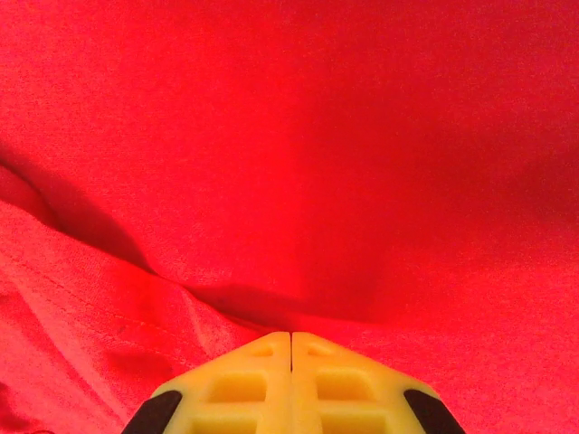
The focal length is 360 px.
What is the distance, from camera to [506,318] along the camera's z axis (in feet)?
0.273

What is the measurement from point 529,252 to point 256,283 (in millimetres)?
69

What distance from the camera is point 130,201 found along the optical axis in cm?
10.9

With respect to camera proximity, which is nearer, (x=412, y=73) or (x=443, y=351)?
(x=412, y=73)

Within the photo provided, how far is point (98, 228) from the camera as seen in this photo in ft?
0.392

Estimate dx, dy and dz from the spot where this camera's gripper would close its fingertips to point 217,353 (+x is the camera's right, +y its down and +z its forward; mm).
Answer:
(-23, 8, 19)

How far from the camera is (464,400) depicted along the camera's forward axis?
0.324 feet

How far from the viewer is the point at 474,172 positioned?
0.235 feet

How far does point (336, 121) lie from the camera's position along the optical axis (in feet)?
0.249

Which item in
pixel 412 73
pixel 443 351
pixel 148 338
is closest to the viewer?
pixel 412 73

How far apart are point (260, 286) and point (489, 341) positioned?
62mm

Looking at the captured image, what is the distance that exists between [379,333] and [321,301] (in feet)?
0.060

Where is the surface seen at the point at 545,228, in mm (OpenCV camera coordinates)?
(53, 2, 72)

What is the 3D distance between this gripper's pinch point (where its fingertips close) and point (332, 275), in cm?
2.3

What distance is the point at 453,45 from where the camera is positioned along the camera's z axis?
2.49 inches

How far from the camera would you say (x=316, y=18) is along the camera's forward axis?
0.226 feet

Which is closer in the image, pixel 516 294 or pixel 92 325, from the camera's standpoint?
pixel 516 294

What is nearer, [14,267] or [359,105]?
[359,105]

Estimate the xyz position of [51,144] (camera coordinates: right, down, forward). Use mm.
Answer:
(-73, -23, 110)

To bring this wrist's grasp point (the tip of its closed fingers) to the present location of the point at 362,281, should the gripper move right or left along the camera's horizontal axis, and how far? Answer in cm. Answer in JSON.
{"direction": "right", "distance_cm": 1.9}

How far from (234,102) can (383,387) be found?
67mm

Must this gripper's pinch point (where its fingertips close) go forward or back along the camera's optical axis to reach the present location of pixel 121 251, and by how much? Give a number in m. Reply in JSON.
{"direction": "forward", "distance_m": 0.027}

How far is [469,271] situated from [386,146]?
0.115 ft

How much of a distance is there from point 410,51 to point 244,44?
0.034 meters

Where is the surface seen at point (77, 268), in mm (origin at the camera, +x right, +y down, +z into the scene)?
(-70, 17, 119)

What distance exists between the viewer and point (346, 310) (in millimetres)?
99

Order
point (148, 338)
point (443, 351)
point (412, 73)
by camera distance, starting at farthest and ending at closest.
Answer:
point (148, 338) → point (443, 351) → point (412, 73)
